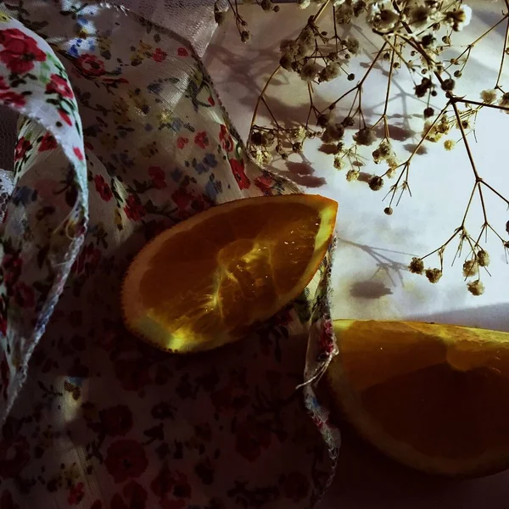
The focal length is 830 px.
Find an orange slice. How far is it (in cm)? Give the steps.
Position in the image: (225, 271)
Edge pixels: (126, 323), (337, 206)
Size in pixels = √((337 − 126)² + (323 − 206)²) = 241 px
Actual size ≈ 7.0 cm
Depth = focal length × actual size ÷ size in pixels = 830 × 7.0 ÷ 241 = 24.1 cm
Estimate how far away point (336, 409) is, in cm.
22.7
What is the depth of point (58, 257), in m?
0.201
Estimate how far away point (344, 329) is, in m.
0.234
